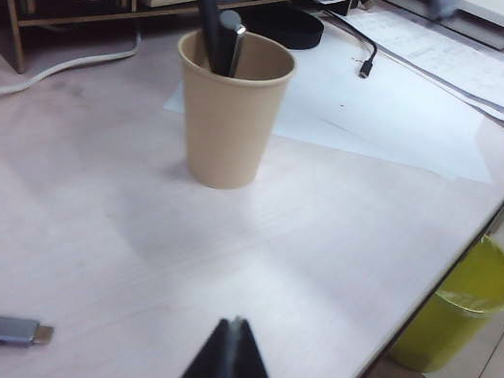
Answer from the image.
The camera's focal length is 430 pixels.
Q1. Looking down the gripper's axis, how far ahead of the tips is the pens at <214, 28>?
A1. 18.8 cm

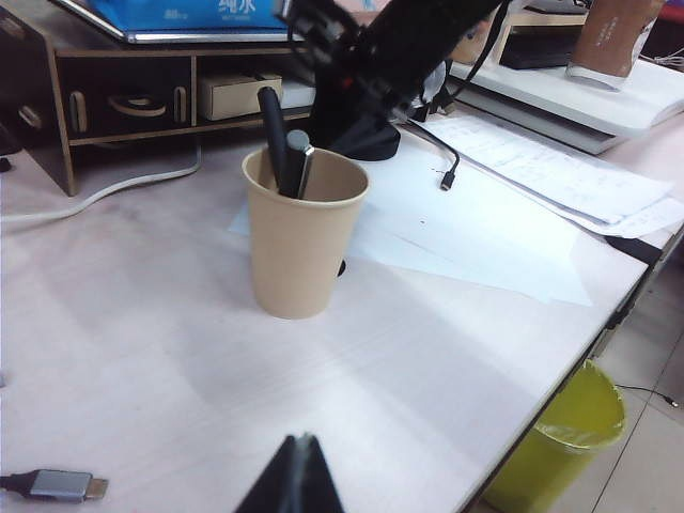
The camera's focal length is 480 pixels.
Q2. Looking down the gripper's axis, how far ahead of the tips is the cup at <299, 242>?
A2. 17.9 cm

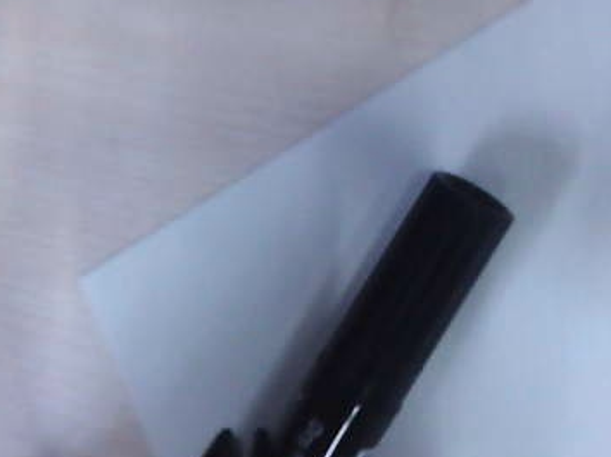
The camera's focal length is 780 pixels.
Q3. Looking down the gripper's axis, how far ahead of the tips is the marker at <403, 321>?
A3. 3.0 cm

